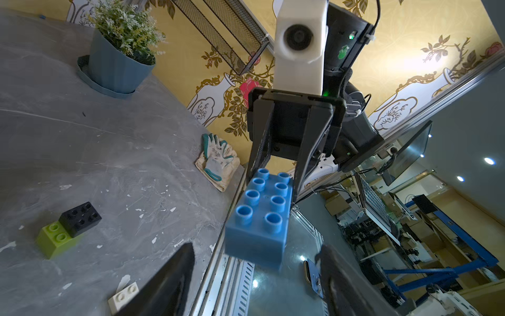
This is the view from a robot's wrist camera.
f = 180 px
The off-center distance of the lime green brick near [53, 237] from the gripper centerline is 0.261 meters to the left.
The Euclidean distance from the gripper fingertips to the black brick near [80, 217] is 0.286 meters.
The forward offset of the lime green brick near [53, 237] from the gripper's fingertips along the gripper's axis is 0.096 meters.
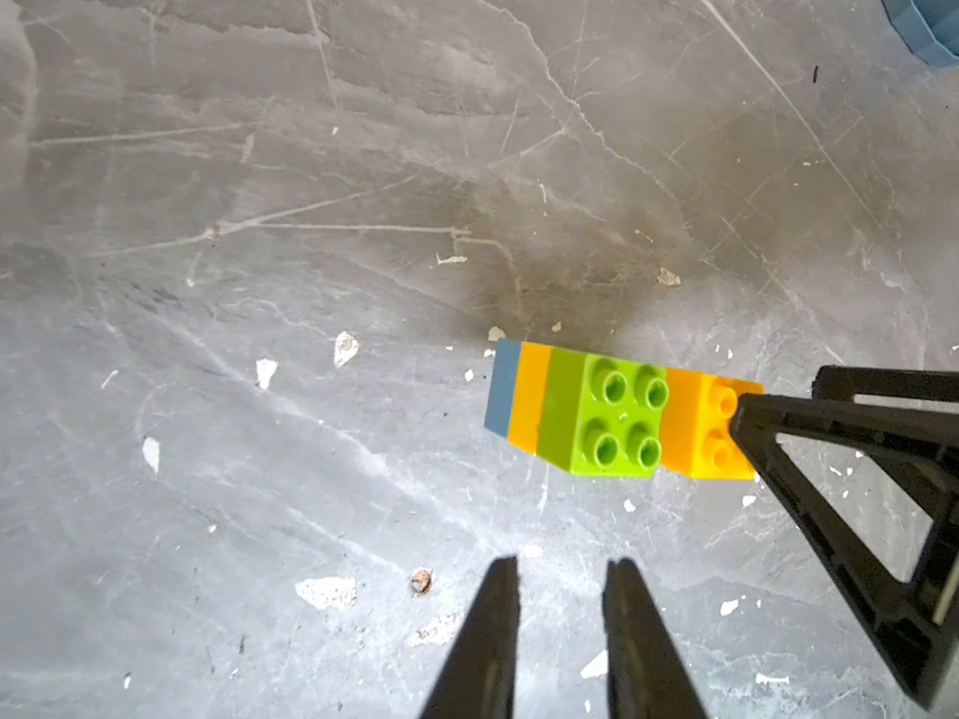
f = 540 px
The off-center distance of the green brick near [606, 423] from the gripper centerline is 0.017 meters to the right.
The forward offset of the green brick near [606, 423] from the gripper's fingertips along the gripper's axis is 0.076 meters.
